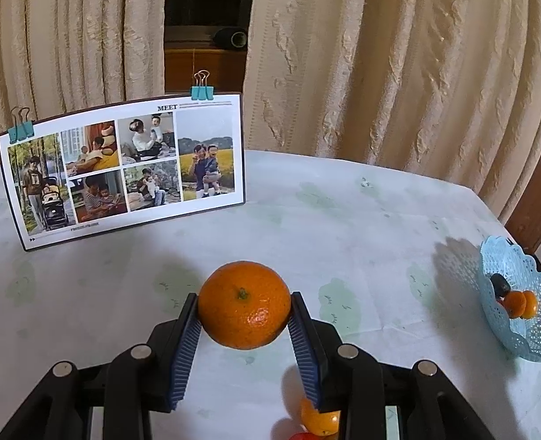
Nearer to camera: the pale patterned cloth at 358,225, or the spot at pixel 274,418?
The spot at pixel 274,418
Locate a small orange fruit and estimate the distance from the camera (cm).
318,421, 14.5 cm
Quick one: depth of the spot at pixel 23,190?
20.6 cm
